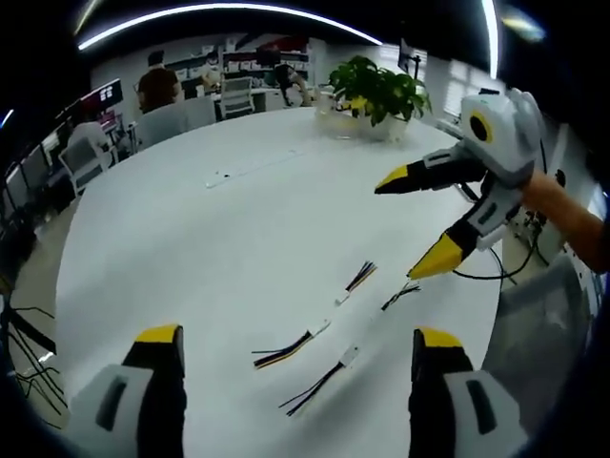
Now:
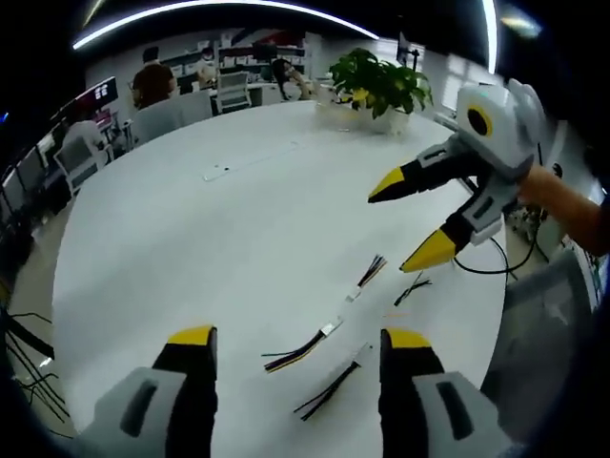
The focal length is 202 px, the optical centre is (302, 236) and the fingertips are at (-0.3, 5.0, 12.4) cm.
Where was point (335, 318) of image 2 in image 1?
[322, 320]
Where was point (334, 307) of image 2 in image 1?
[323, 311]
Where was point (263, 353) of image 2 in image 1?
[253, 350]
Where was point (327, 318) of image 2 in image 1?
[315, 320]
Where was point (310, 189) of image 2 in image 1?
[307, 196]
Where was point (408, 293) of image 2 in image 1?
[396, 298]
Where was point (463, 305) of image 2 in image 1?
[454, 311]
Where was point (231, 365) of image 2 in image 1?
[222, 361]
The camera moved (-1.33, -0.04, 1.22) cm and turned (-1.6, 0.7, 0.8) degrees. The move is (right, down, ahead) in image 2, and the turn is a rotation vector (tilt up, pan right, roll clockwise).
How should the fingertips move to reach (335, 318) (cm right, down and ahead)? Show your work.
In image 1: (322, 320)
Lens distortion: small
Without the rotation = (322, 320) rotated by (1.6, -0.7, -0.8) degrees = (320, 313)
Shift in x = 320 - 335 = -15 px
Pixels from centre = 320 - 302 = 18 px
Depth = (focal length * move right - pixels from centre * move ahead) / shift = (202 * (-1.33) - 18 * 1.22) / (-15) = (-268.66 - 21.96) / (-15) = -290.62 / (-15) = 19.4 cm
Right of the camera: about 3.4 cm
Down from the camera: about 8.4 cm
From the fingertips = (right, down, depth) - fingertips = (3.4, 8.4, 19.4) - (-0.3, 5.0, 12.4) = (3.7, 3.4, 7.0) cm
Between the fingers? no
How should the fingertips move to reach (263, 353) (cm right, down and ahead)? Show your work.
In image 1: (253, 350)
Lens distortion: too large to triangulate
Depth by eye: about 16.9 cm
Right of the camera: about -3.8 cm
Down from the camera: about 11.4 cm
From the fingertips = (right, down, depth) - fingertips = (-3.8, 11.4, 16.9) - (-0.3, 5.0, 12.4) = (-3.5, 6.4, 4.5) cm
Between the fingers? no
